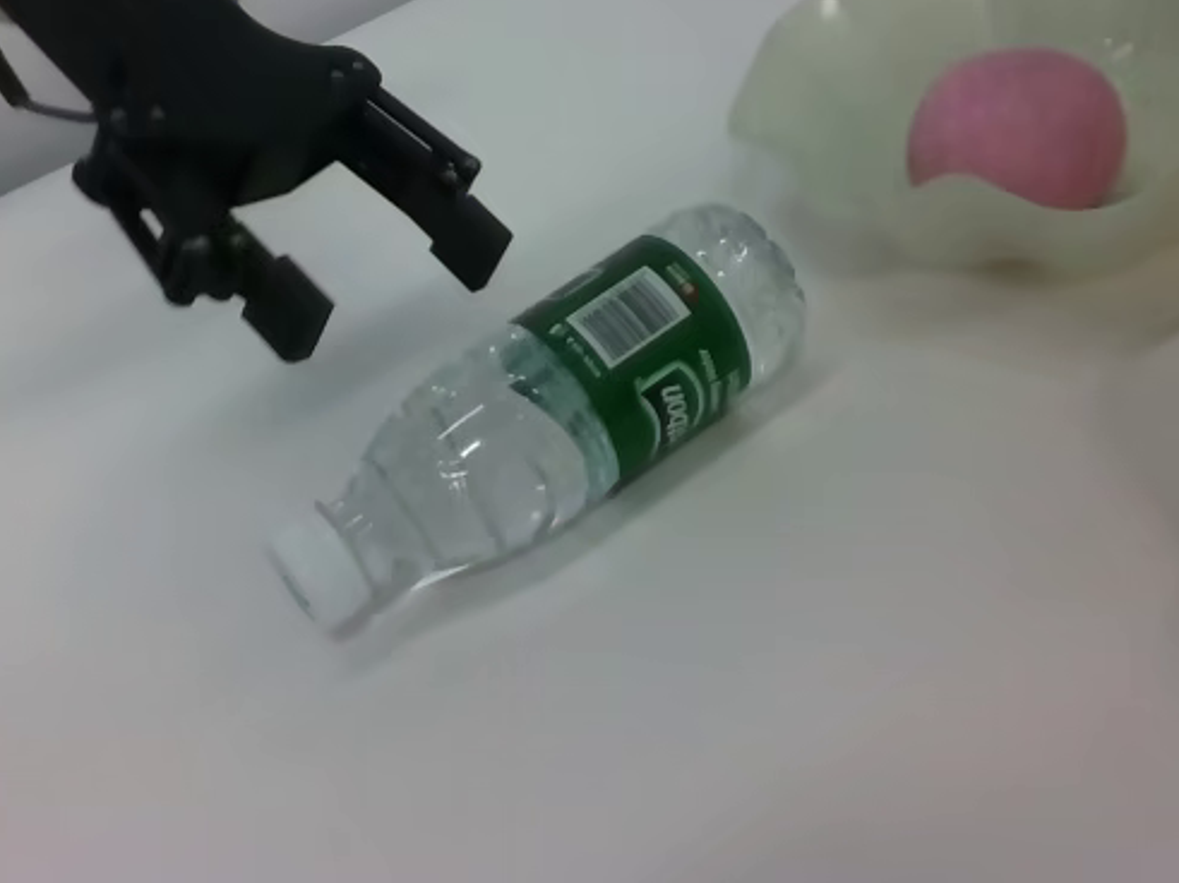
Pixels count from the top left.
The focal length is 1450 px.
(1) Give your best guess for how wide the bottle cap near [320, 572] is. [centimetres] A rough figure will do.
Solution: 2 centimetres
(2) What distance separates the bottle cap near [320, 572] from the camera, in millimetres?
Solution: 411 millimetres
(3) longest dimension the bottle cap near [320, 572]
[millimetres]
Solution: 33 millimetres
